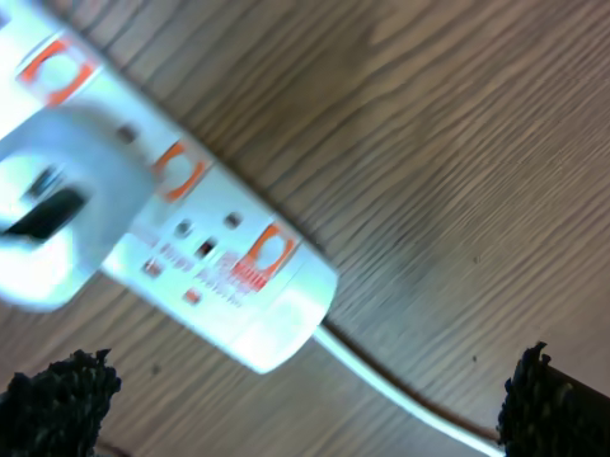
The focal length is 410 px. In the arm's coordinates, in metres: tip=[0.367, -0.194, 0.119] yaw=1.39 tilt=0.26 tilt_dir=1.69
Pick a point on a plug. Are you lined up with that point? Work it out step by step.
Plug: at (37, 217)
Where the gripper would land: (259, 230)
Offset right in the picture ~ -0.073 m
Offset up in the picture ~ 0.024 m
Picture right, in the arm's axes = (cos(yaw), sin(yaw)) = (cos(1.39), sin(1.39)) = (0.180, 0.984)
Picture up, in the arm's axes = (-sin(yaw), cos(yaw)) = (-0.984, 0.180)
Move = offset right * picture right + offset up * picture up = -0.073 * (0.180, 0.984) + 0.024 * (-0.984, 0.180) = (-0.037, -0.068) m
Target = tip + move = (0.367, -0.194) + (-0.037, -0.068) = (0.330, -0.262) m
Distance to move = sqrt((-0.037)**2 + (-0.068)**2) = 0.077 m
Lined up (within 0.02 m)? 0.077 >= 0.02, so no
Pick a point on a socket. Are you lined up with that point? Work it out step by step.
Socket: at (215, 259)
Where the gripper would land: (259, 230)
Offset right in the picture ~ -0.020 m
Offset up in the picture ~ -0.012 m
Picture right, in the arm's axes = (cos(yaw), sin(yaw)) = (cos(1.39), sin(1.39)) = (0.180, 0.984)
Picture up, in the arm's axes = (-sin(yaw), cos(yaw)) = (-0.984, 0.180)
Move = offset right * picture right + offset up * picture up = -0.020 * (0.180, 0.984) + (-0.012) * (-0.984, 0.180) = (0.008, -0.022) m
Target = tip + move = (0.367, -0.194) + (0.008, -0.022) = (0.375, -0.216) m
Distance to move = sqrt(0.008**2 + (-0.022)**2) = 0.023 m
Lined up (within 0.02 m)? 0.023 >= 0.02, so no
